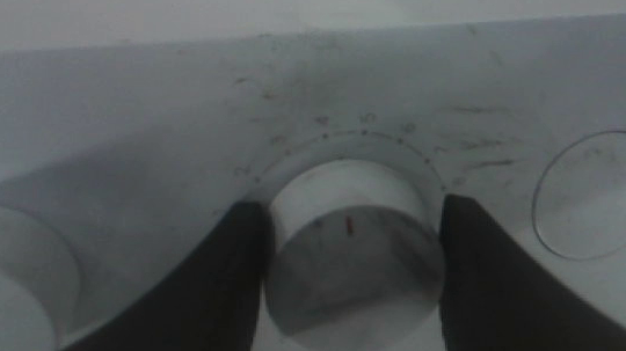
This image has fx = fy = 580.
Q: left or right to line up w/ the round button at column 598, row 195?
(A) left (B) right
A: B
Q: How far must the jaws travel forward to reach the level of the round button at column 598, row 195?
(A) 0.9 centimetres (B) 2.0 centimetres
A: B
